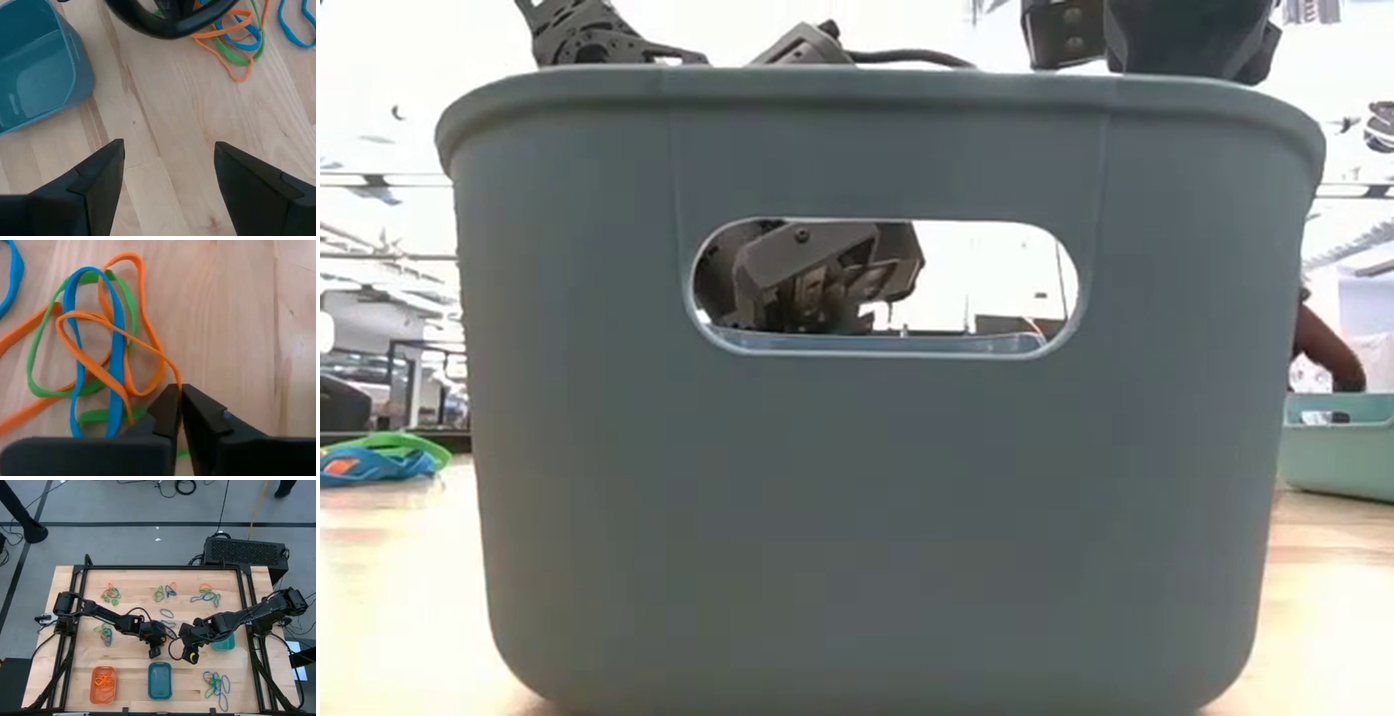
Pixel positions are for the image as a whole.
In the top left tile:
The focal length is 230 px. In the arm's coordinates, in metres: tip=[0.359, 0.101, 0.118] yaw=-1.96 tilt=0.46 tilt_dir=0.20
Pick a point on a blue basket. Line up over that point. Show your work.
Blue basket: at (0, 80)
Spot straight below the gripper: (193, 131)
Error right in the picture ≈ -0.224 m
Error up in the picture ≈ 0.055 m
Picture right, in the arm's axes = (cos(yaw), sin(yaw)) = (cos(-1.96), sin(-1.96)) = (-0.379, -0.925)
Picture up, in the arm's axes = (-sin(yaw), cos(yaw)) = (0.925, -0.379)
Move = error right * picture right + error up * picture up = -0.224 * (-0.379, -0.925) + 0.055 * (0.925, -0.379) = (0.136, 0.186) m
New position = tip + move = (0.359, 0.101) + (0.136, 0.186) = (0.495, 0.287) m
Length of the move = sqrt(0.136^2 + 0.186^2) = 0.230 m
Lined up to begin with (within 0.02 m)? 0.230 >= 0.02, so no
